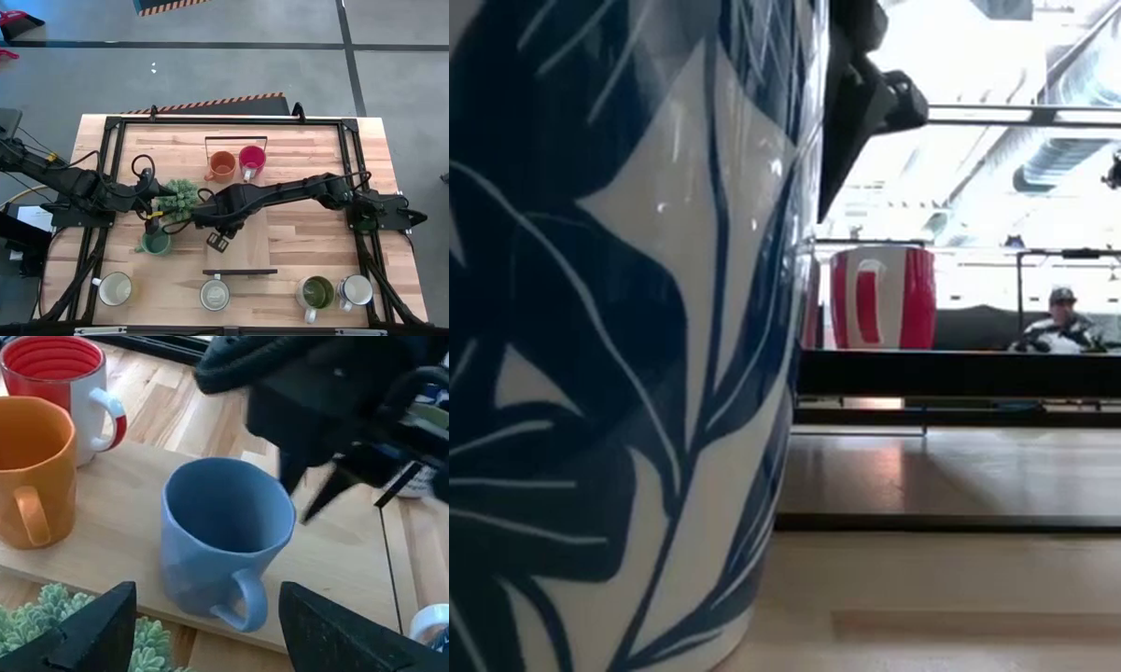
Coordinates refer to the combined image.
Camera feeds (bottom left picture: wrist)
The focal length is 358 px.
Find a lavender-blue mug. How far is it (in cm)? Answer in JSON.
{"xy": [228, 541], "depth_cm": 29.4}
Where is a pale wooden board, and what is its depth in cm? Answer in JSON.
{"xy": [123, 490], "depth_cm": 35.9}
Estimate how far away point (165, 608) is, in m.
0.285
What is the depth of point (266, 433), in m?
0.175
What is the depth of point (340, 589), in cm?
32.0
